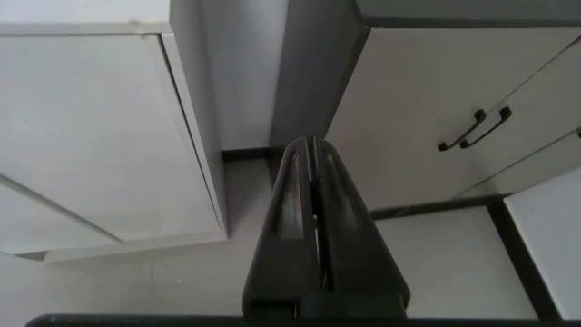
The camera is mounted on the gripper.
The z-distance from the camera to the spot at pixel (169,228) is 843mm.
